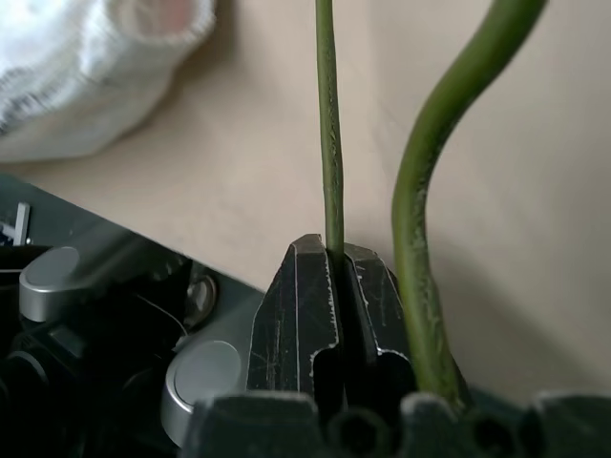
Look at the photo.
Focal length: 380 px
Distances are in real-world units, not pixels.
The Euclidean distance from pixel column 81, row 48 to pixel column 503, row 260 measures 135mm.
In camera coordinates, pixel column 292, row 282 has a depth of 69mm.
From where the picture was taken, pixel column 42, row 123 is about 123mm away.
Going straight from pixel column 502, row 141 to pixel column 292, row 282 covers 71mm.
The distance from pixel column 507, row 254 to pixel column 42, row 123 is 148mm.
